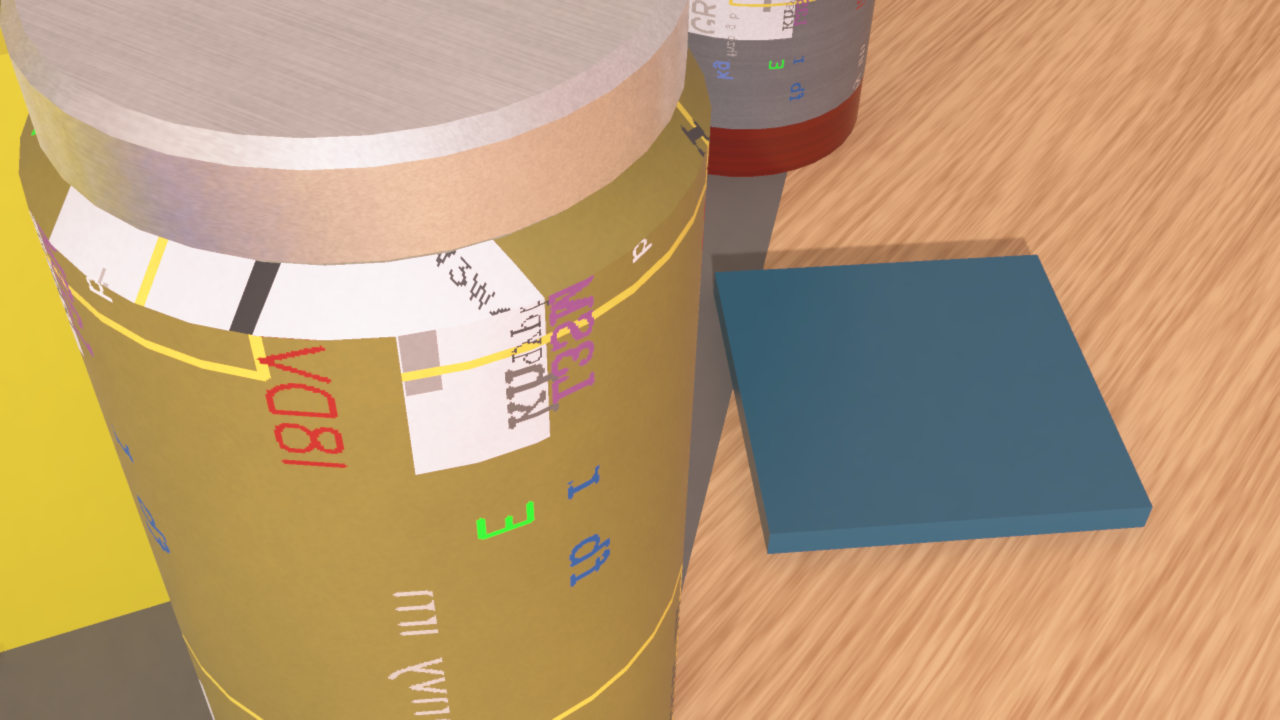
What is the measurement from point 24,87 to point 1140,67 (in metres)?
0.341

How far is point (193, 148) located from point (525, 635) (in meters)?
0.079

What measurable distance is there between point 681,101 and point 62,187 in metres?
0.067

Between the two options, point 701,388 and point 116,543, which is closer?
point 116,543

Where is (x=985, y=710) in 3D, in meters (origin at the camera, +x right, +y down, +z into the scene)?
(0.062, 0.063, 0.259)

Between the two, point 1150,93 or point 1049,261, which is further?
point 1150,93

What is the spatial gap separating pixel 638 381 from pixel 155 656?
5.64 inches

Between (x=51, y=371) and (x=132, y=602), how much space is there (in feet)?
0.200

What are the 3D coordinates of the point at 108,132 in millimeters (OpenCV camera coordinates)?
(-48, -21, 131)

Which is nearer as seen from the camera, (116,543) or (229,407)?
(229,407)

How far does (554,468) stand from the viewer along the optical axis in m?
0.161

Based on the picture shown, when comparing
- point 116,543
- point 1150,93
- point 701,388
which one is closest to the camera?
point 116,543

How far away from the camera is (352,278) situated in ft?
0.453

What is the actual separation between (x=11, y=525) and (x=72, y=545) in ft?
0.039

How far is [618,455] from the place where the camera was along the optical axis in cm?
16.9

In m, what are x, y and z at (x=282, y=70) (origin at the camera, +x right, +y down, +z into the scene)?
(-0.034, -0.027, 0.135)

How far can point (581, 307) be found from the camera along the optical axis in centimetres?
14.7

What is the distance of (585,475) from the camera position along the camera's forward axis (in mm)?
166

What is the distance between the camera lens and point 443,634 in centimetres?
17.4

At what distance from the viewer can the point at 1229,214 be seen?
0.361 meters

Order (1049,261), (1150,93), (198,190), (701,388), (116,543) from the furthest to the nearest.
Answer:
(1150,93)
(1049,261)
(701,388)
(116,543)
(198,190)

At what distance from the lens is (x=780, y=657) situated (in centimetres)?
26.6

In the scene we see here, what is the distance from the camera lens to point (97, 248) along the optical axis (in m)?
0.144
